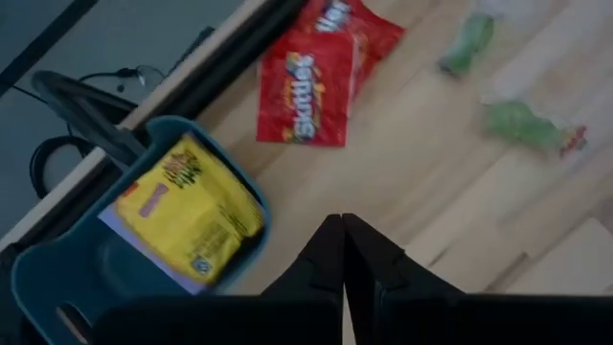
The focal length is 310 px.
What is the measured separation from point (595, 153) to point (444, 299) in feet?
0.856

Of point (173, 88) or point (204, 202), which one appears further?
point (173, 88)

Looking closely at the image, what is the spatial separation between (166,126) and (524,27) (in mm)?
260

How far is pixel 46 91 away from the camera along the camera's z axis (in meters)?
0.200

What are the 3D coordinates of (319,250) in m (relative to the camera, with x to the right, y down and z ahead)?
(0.003, 0.019, 0.077)

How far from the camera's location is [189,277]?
0.199 m

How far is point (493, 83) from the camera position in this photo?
8.86 inches

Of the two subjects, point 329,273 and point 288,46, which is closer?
point 329,273

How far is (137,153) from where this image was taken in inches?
8.66

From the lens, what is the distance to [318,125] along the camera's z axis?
0.750ft

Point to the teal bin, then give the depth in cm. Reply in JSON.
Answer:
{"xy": [57, 279], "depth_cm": 20.8}

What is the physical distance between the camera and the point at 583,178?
8.55 inches

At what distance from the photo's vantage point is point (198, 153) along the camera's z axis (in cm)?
20.2

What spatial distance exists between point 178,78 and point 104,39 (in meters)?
1.045

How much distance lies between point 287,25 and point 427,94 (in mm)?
116

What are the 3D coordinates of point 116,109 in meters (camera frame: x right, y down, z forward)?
(-0.151, -0.051, 0.242)

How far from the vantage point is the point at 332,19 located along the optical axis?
0.228 metres

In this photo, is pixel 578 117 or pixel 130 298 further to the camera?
pixel 130 298
